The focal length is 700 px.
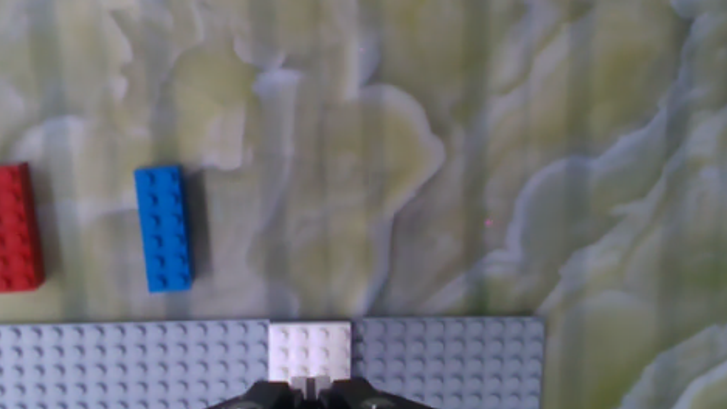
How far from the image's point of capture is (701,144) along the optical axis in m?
0.28

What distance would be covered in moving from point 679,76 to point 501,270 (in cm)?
10.1

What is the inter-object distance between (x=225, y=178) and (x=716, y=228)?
198 mm

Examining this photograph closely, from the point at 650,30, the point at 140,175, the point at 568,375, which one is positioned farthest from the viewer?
the point at 568,375

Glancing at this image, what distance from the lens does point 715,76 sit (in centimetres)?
28.0

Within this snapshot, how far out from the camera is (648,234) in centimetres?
29.1

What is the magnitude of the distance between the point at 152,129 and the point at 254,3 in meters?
0.06

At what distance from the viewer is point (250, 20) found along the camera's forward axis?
0.26 meters

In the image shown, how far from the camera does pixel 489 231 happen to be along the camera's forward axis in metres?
0.28

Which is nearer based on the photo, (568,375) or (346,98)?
(346,98)

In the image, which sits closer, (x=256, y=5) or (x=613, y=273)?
(x=256, y=5)

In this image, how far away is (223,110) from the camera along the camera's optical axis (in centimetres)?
26.3

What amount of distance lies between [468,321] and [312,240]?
72 millimetres

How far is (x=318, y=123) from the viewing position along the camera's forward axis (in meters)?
0.27

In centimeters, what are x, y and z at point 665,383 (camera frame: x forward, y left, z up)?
(30.5, -12.7, -7.5)

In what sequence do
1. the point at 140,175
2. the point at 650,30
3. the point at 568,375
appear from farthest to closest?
the point at 568,375 > the point at 650,30 > the point at 140,175

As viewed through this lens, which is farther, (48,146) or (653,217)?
(653,217)

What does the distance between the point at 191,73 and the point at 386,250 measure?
102 millimetres

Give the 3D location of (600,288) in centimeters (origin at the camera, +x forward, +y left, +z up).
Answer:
(29.3, -9.6, -3.4)

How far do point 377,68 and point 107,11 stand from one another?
102 millimetres

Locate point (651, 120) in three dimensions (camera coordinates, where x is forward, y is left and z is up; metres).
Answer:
(0.281, -0.112, 0.033)

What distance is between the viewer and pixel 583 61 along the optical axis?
0.27 m

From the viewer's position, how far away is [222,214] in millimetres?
271
